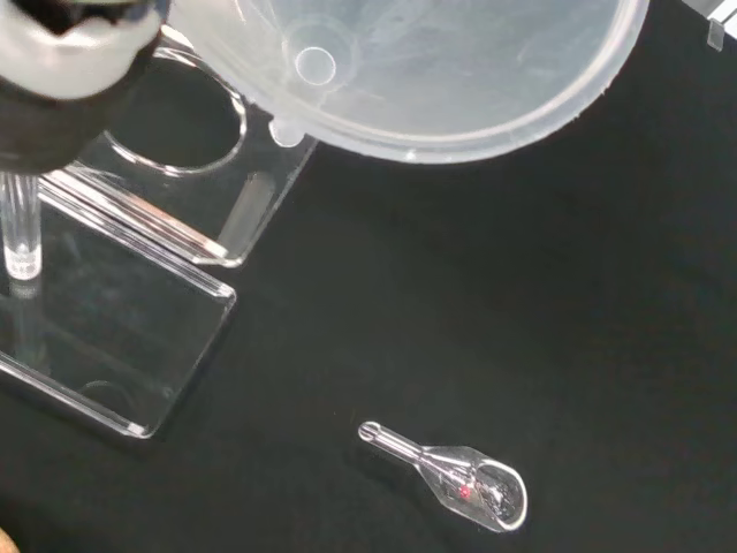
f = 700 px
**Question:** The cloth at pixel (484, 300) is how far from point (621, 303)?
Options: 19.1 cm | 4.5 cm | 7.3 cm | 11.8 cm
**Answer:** 11.8 cm

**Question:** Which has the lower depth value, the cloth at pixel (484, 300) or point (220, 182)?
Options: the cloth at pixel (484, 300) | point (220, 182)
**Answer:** point (220, 182)

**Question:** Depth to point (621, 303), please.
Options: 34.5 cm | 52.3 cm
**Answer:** 52.3 cm

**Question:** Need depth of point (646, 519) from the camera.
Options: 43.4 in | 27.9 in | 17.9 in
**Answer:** 17.9 in

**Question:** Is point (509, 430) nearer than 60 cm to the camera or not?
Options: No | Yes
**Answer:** Yes

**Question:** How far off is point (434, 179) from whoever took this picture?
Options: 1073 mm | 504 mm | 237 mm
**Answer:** 504 mm

